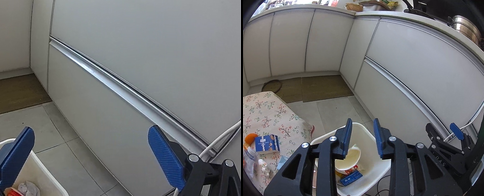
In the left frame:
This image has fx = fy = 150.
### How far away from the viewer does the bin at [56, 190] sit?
around 0.241 meters

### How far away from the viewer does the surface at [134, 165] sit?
around 0.376 meters

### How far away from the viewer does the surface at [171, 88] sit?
around 0.263 meters

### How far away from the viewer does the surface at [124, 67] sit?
around 0.330 meters

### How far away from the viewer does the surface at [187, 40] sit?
around 0.218 meters

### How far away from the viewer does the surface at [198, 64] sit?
around 0.217 meters

